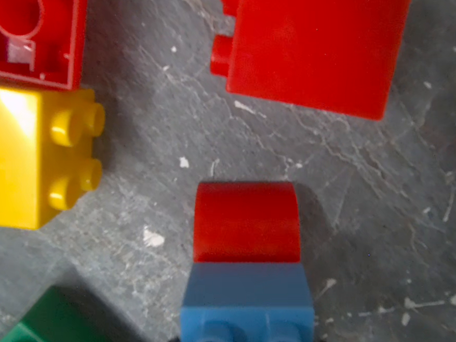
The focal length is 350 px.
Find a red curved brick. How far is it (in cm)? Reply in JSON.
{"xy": [245, 222], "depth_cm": 10.1}
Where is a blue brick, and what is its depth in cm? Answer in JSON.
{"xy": [245, 310], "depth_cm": 8.0}
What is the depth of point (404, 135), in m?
0.12
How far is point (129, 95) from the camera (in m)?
0.11
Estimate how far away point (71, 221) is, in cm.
11.8
